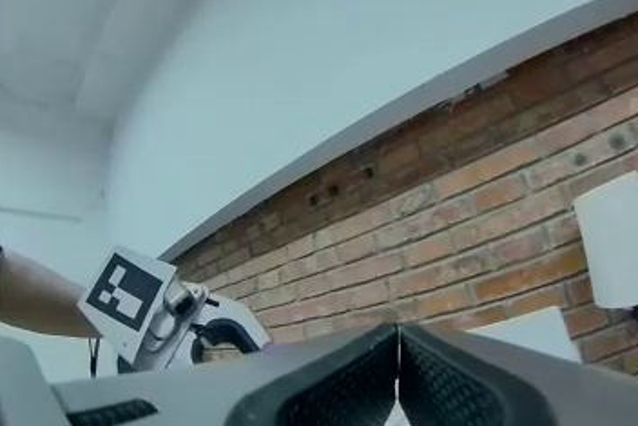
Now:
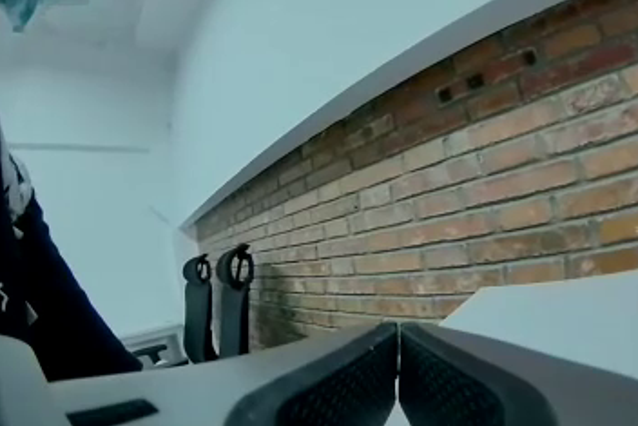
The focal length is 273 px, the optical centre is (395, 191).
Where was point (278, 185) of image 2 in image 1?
[196, 266]
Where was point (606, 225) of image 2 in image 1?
[426, 302]
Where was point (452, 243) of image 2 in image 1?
[323, 319]
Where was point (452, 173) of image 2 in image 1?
[319, 263]
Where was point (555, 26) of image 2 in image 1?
[387, 146]
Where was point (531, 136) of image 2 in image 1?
[370, 235]
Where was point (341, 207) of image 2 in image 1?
[245, 288]
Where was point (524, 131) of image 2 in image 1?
[366, 230]
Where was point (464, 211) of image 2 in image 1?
[329, 293]
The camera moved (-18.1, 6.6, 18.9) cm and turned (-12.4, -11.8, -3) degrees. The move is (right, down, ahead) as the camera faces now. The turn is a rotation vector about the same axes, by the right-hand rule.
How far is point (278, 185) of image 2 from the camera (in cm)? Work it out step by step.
In image 1: (196, 266)
Lens distortion: too large to triangulate
Depth by eye ≈ 104.9 cm
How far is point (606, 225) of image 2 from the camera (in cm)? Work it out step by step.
In image 1: (426, 302)
Lens distortion: too large to triangulate
Depth by eye ≈ 39.9 cm
